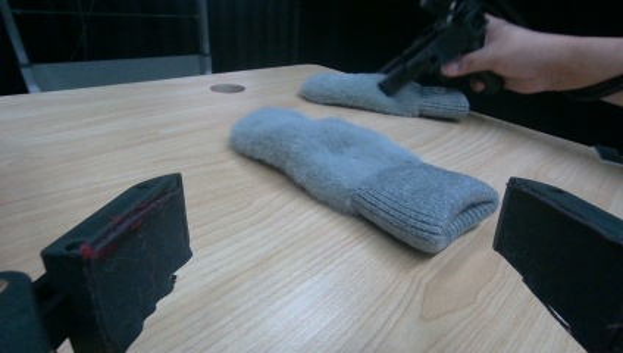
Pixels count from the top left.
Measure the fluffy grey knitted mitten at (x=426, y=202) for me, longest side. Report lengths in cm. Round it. Looks like 21 cm.
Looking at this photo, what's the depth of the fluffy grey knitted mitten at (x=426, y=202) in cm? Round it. About 19 cm.
